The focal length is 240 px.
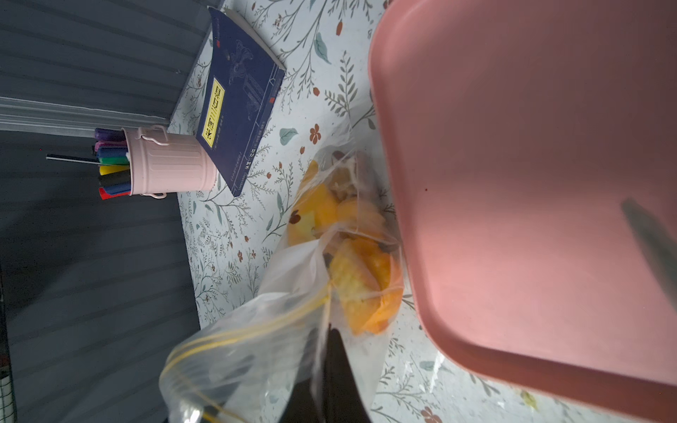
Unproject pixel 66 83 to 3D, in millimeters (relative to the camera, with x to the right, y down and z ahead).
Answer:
(-488, -217, 440)

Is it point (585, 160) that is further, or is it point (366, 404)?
point (585, 160)

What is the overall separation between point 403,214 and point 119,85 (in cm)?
60.8

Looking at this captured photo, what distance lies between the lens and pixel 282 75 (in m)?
0.244

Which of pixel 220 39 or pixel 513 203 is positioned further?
pixel 220 39

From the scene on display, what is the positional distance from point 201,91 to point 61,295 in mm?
461

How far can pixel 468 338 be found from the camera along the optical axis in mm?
148

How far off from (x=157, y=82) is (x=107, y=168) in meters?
0.263

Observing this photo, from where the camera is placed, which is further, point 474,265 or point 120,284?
point 120,284

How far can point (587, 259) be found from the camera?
10.9 cm

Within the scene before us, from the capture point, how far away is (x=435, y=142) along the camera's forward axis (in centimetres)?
15.0

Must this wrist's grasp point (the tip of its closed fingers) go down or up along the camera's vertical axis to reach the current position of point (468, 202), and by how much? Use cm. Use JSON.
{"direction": "up", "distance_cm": 5.4}

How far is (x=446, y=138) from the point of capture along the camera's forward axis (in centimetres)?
14.5

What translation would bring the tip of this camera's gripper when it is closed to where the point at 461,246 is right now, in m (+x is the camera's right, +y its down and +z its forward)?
(0.081, -0.029, 0.050)

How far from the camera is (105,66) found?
42.4 centimetres

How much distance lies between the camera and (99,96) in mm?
490

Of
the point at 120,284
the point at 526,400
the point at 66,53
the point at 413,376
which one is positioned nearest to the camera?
the point at 526,400

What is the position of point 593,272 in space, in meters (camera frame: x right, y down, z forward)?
(0.121, 0.028, 0.108)

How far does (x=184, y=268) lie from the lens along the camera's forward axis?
606 mm

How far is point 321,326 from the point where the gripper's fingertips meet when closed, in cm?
1.4

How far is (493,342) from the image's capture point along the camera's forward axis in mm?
139

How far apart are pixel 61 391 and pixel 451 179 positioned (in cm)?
71.9

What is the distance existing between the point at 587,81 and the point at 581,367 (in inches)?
4.87

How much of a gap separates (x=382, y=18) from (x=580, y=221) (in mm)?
153

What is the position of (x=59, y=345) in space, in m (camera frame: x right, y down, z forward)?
(-0.506, 0.242, 0.445)

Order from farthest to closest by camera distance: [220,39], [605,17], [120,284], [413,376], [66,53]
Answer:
[120,284]
[66,53]
[220,39]
[413,376]
[605,17]

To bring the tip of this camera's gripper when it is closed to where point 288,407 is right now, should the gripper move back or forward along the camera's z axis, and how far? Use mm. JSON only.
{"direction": "back", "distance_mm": 36}
